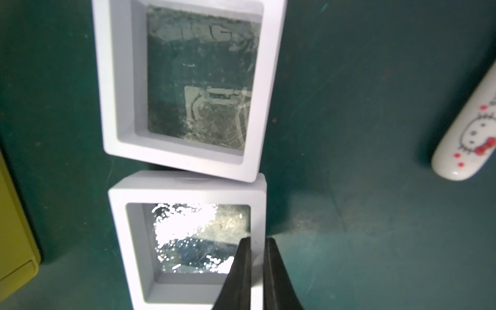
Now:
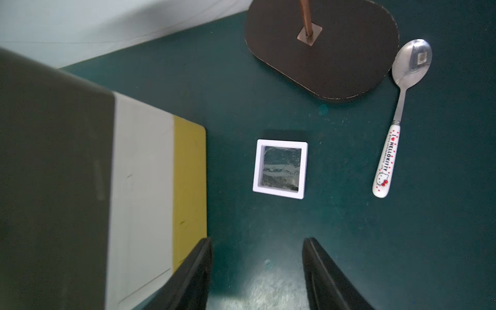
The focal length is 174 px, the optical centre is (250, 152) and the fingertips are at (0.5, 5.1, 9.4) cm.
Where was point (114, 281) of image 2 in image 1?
out of view
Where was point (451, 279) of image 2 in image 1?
out of view
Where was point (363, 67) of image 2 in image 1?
out of view
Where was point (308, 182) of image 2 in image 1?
[271, 132]
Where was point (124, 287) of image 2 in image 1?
out of view
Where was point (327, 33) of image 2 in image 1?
out of view
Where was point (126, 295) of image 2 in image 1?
out of view
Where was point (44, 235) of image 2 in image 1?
out of view
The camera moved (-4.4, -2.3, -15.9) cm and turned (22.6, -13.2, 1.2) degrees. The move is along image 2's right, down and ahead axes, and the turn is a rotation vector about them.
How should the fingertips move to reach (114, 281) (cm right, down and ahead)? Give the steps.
Match in image 1: out of view, so can't triangulate
Estimated depth ≈ 14.2 cm
Right of the camera ≈ -11.2 cm
Down from the camera ≈ 9.9 cm
Offset = (right, down, depth) − fingertips = (-11.2, 9.9, 14.2) − (0.5, 5.1, 9.4) = (-11.7, 4.8, 4.8) cm
Between the fingers? no
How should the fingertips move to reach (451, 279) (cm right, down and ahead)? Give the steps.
Match in image 1: out of view, so can't triangulate
Estimated depth ≈ 18.6 cm
Right of the camera ≈ 21.5 cm
Down from the camera ≈ 12.8 cm
Offset = (right, down, depth) − fingertips = (21.5, 12.8, 18.6) − (0.5, 5.1, 9.4) = (21.0, 7.7, 9.2) cm
Between the fingers? no
